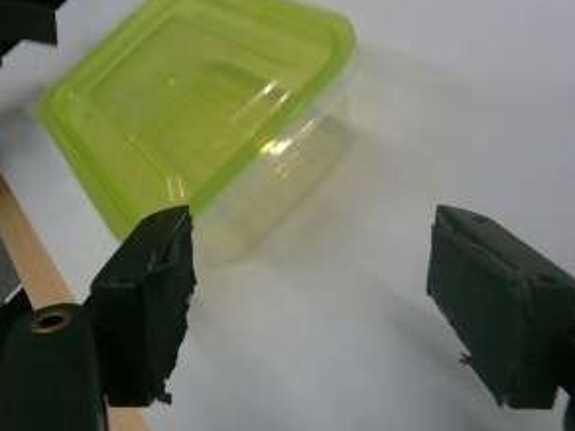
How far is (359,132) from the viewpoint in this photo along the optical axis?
19.6 cm

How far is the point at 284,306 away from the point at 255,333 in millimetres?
16

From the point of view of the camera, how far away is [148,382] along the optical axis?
0.225 ft

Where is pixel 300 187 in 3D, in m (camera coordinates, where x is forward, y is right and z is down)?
(0.194, 0.006, -0.012)

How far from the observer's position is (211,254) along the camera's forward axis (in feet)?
0.637

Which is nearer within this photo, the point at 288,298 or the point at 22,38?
the point at 288,298

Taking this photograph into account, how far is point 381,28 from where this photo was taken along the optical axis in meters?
0.225

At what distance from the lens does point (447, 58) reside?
19.8 cm

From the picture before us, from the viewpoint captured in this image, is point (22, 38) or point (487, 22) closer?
point (487, 22)

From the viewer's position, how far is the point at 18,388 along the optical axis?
5.5 cm

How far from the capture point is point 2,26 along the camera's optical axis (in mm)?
272

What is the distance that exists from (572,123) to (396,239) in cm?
7.6

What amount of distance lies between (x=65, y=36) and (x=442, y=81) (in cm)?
35.0

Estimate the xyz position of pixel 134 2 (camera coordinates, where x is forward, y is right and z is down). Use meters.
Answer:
(0.361, -0.131, -0.183)

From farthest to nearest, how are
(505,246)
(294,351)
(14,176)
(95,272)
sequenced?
1. (14,176)
2. (95,272)
3. (294,351)
4. (505,246)

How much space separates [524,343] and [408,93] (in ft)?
0.499

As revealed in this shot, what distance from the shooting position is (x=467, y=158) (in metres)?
0.168

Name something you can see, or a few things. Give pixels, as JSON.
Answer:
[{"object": "container", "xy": [197, 93]}]
